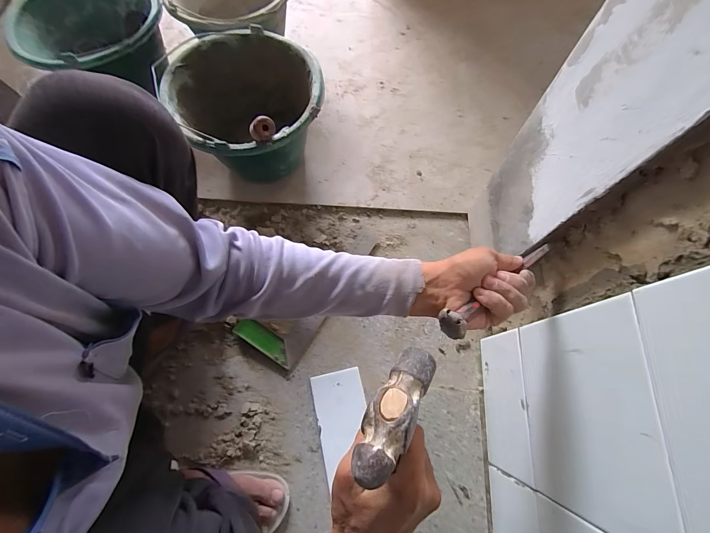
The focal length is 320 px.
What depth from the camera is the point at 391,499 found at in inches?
9.67

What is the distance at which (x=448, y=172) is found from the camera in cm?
70.1

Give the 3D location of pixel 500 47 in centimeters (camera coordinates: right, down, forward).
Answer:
(38.0, -57.0, 83.9)

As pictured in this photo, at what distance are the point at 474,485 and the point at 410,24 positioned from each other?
1036 mm

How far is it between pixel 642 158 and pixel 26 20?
0.98 meters

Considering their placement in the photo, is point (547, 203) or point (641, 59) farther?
point (547, 203)

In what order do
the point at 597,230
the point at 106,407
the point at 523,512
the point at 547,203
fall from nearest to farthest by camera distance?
1. the point at 106,407
2. the point at 597,230
3. the point at 547,203
4. the point at 523,512

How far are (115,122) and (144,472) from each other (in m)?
0.30

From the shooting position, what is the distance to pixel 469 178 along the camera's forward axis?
695 mm

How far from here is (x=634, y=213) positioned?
286mm

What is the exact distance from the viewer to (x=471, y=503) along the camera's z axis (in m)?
0.49

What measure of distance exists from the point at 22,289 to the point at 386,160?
63.1 cm

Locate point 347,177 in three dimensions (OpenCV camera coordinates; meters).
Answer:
(-0.015, -0.190, 0.687)

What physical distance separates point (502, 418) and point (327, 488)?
0.976 feet

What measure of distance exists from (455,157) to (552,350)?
17.15 inches

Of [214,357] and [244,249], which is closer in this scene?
[244,249]

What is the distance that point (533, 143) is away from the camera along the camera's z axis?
1.385 feet

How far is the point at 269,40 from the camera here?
23.01 inches

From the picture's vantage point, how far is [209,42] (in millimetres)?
580

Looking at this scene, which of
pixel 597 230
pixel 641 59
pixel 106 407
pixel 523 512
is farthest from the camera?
pixel 523 512

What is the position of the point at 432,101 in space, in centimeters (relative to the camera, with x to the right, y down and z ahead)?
(18.4, -38.9, 76.1)

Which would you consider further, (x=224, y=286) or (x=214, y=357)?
(x=214, y=357)

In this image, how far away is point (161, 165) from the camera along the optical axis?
287mm
